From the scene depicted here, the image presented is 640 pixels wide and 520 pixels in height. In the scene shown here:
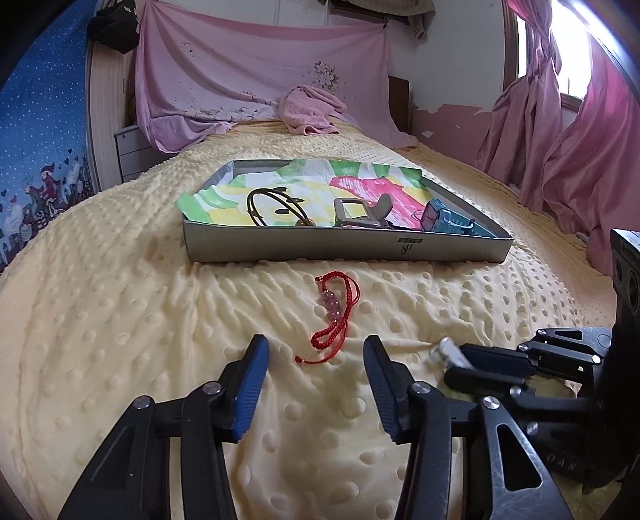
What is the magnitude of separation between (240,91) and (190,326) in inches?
56.75

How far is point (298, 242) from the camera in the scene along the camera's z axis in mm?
180

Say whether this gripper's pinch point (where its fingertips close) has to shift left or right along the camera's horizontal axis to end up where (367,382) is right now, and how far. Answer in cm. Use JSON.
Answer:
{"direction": "right", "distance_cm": 2.6}

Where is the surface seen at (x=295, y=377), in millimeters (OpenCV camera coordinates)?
(-10, 49, 115)

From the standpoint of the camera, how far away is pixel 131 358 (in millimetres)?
101

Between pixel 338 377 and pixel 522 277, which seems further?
pixel 522 277

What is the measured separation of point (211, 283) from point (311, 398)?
0.101 meters

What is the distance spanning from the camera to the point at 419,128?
1.446 m

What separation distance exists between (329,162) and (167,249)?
30.1cm

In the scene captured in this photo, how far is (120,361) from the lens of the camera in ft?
0.320

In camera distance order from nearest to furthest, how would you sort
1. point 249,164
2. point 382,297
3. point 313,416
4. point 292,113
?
point 313,416 → point 382,297 → point 249,164 → point 292,113

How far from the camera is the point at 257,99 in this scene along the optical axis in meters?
1.053

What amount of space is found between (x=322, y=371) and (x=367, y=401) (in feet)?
0.091

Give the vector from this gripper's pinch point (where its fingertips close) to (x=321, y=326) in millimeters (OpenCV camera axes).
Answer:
(3, -8, 8)

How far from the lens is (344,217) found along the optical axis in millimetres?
199

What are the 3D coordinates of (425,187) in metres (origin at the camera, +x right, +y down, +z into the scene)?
(0.200, -0.169, 0.400)

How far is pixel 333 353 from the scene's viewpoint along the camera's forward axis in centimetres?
12.6

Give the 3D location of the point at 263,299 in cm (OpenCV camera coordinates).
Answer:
(-3.2, 1.3, 14.7)

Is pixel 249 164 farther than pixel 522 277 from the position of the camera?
Yes

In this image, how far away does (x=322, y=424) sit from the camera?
0.328 feet

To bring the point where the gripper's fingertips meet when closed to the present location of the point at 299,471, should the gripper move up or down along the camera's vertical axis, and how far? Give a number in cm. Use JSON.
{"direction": "down", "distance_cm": 4.7}

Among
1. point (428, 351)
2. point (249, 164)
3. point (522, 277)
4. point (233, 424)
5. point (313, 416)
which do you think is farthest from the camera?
point (249, 164)

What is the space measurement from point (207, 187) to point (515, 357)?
1.079 ft

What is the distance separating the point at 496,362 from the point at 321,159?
37.6 centimetres

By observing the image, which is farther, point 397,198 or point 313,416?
point 397,198

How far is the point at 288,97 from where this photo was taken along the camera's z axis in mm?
1038

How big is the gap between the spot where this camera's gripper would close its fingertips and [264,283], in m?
0.056
